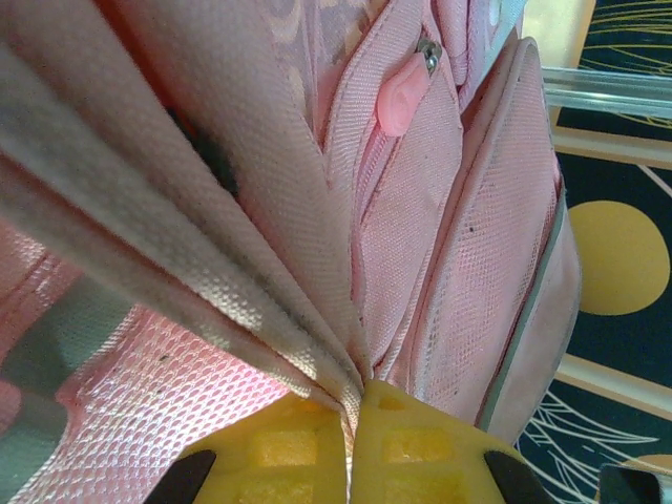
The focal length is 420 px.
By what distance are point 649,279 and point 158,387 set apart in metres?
0.722

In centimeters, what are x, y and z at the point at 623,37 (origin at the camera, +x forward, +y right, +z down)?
(55.4, 39.0, -29.3)

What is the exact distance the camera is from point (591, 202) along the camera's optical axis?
2.123 feet

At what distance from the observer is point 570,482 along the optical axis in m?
0.597

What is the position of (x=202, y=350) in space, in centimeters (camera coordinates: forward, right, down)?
(8.9, -2.8, 2.0)

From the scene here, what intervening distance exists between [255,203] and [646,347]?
0.713 meters

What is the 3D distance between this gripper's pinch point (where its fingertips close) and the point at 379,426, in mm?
24

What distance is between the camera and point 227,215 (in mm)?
66

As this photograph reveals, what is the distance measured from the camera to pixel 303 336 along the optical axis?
7.7 centimetres

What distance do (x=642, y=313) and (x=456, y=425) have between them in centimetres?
68.6

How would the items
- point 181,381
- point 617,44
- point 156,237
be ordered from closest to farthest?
point 156,237 < point 181,381 < point 617,44

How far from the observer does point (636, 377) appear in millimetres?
591

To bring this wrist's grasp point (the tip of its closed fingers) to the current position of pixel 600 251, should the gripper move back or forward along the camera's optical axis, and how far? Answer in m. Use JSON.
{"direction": "forward", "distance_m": 0.539}

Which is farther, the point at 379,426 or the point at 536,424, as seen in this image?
the point at 536,424

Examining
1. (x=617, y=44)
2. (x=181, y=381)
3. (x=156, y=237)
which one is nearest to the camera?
(x=156, y=237)

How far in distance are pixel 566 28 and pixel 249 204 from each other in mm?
676

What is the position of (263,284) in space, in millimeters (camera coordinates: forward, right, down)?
(71, -12, 5)

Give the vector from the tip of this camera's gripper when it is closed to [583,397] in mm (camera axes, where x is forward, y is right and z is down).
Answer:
(516, 368, 178)

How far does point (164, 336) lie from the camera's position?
8.5cm

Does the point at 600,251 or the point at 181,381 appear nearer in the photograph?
the point at 181,381

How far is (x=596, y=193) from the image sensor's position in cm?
64.7

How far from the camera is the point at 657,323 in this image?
1.949 ft

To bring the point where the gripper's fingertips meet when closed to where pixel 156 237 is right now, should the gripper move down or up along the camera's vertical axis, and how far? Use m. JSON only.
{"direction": "up", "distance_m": 0.037}

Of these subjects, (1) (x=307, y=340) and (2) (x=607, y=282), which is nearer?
(1) (x=307, y=340)

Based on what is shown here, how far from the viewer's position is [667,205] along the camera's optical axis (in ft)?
2.009

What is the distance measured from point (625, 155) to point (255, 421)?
0.758 m

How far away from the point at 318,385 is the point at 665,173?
2.463ft
